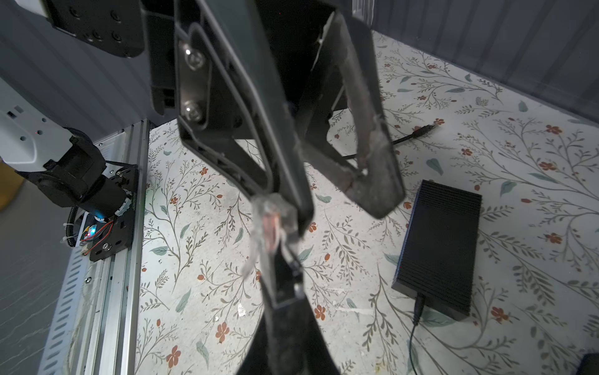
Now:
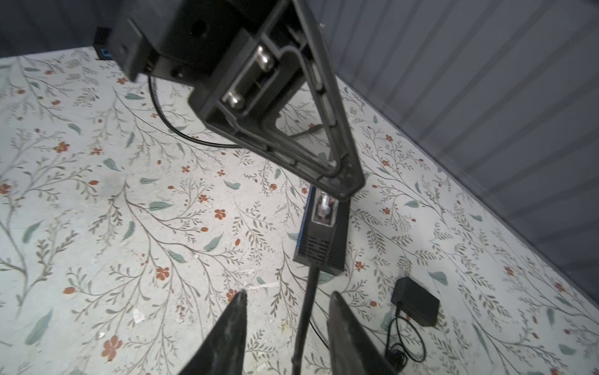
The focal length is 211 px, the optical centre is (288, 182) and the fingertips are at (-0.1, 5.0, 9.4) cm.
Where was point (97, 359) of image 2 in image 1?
[212, 338]
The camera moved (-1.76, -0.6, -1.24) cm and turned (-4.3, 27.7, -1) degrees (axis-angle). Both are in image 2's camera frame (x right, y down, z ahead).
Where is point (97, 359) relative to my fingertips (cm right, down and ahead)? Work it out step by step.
Same point in image 1: (212, 338)
Lens distortion: small
Without the rotation = (212, 338) rotated by (4.3, -27.7, 1) degrees = (65, 364)
Disparity in x = 65 - 97 = -32 px
Pixels from centre = 65 - 288 = -223 px
Depth = (focal length * move right - pixels from centre * move ahead) / disparity = (211 * (-1.76) - (-223) * (-1.24)) / (-32) = (-371.36 - 276.52) / (-32) = -647.88 / (-32) = 20.2 cm
Right of the camera: about -18.4 cm
Down from the camera: about 16.0 cm
Offset = (right, down, depth) - fingertips = (-18.4, 16.0, 20.2) - (-0.1, 5.0, 9.4) = (-18.3, 11.0, 10.8) cm
Would closing now pinch that exact spot? no
